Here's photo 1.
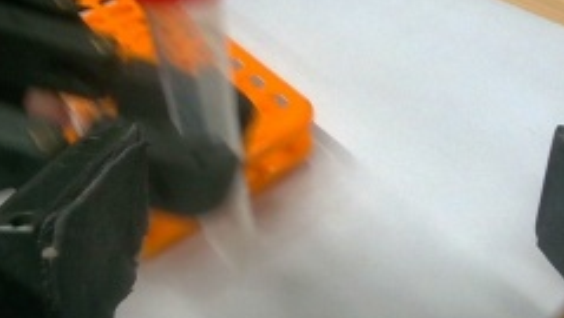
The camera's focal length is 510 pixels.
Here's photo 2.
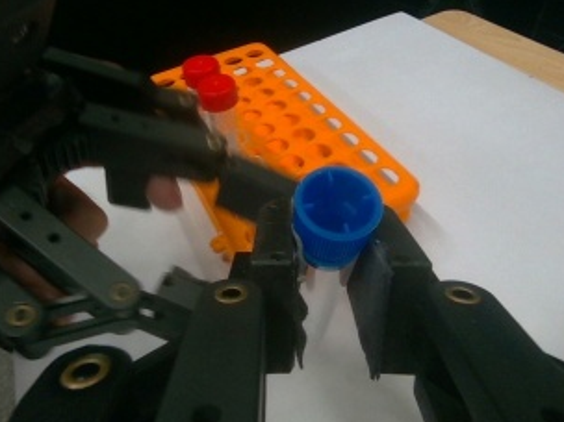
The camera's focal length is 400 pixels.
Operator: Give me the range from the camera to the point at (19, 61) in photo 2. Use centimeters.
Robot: About 12.9 cm
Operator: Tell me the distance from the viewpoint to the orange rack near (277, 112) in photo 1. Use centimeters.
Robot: About 28.4 cm
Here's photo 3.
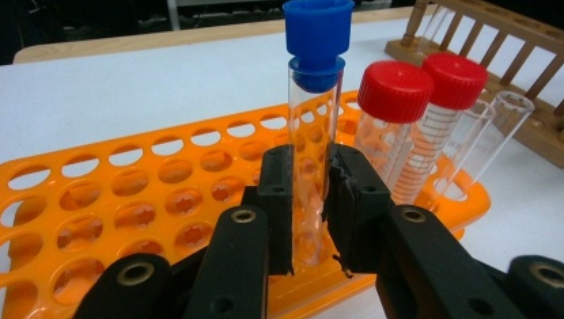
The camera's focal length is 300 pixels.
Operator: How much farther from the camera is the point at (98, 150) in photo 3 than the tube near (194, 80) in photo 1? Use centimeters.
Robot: 4.4 cm
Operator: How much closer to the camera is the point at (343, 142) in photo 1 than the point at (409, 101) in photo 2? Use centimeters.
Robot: 7.1 cm
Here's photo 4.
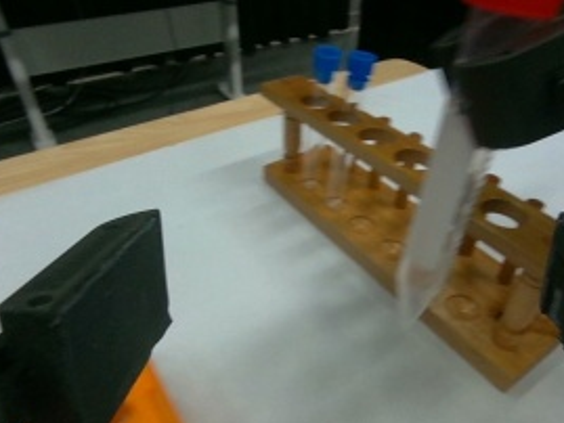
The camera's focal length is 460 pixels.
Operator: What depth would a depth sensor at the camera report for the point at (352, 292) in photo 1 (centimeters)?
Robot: About 25.3 cm
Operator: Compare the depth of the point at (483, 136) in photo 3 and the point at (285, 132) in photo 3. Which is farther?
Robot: The point at (285, 132) in photo 3
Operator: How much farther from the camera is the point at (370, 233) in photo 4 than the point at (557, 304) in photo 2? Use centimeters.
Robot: 6.7 cm
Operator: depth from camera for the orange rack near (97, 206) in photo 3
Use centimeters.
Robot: About 13.8 cm
